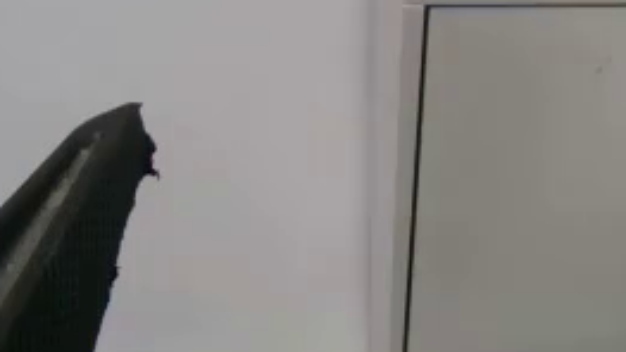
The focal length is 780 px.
The distance between the lens and the spot at [360, 134] is 575 mm.
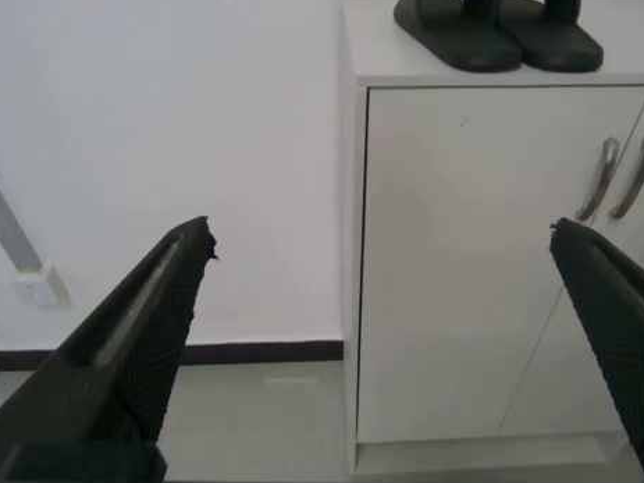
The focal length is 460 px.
The distance between the lens and the spot at [31, 272] is 664 mm.
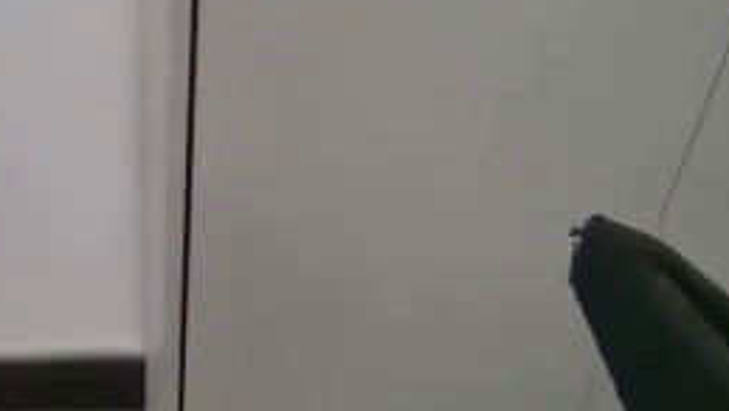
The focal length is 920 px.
The distance between the lens and the spot at [370, 119] is 347 mm.
